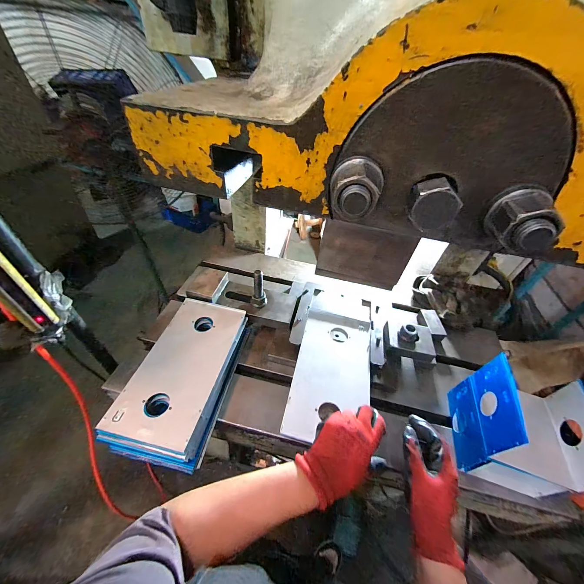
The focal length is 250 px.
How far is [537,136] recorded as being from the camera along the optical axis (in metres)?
0.149

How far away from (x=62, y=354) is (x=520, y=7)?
0.739 meters

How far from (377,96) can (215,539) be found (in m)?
0.460

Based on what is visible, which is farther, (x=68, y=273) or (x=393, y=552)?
(x=68, y=273)

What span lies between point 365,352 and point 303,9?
504mm

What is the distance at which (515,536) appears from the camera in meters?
0.994

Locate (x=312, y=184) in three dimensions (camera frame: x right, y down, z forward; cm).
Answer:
(1.6, -8.4, 19.6)

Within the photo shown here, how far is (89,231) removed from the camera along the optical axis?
522 millimetres

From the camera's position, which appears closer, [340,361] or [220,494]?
[220,494]

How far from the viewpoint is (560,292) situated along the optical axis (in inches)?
68.59

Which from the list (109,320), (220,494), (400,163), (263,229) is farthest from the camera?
(263,229)

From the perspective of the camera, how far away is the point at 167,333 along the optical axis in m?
0.520

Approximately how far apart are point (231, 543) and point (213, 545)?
0.021 meters

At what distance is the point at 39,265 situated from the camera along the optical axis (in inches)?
15.94

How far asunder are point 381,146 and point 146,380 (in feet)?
1.620

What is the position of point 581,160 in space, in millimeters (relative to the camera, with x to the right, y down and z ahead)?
(175, -79, 152)

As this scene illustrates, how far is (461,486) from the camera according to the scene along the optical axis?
450 mm

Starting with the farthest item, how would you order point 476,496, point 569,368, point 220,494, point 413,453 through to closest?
point 569,368 > point 476,496 > point 413,453 > point 220,494

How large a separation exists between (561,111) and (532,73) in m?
0.028

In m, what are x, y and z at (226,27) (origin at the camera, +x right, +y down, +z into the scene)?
(-0.084, -0.339, 0.321)

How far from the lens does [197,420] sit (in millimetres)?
408

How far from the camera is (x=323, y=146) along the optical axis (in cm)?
17.6
